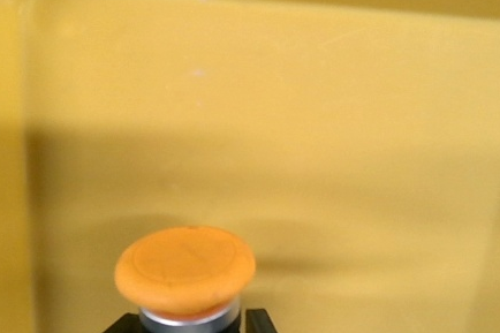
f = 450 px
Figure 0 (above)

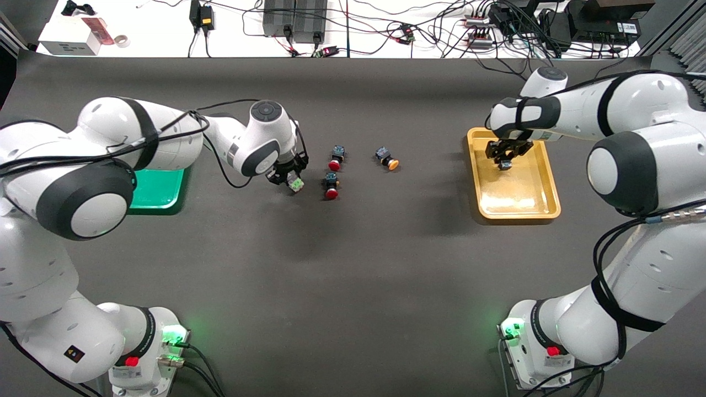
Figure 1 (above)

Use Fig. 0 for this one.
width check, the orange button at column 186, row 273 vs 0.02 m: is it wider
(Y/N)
Y
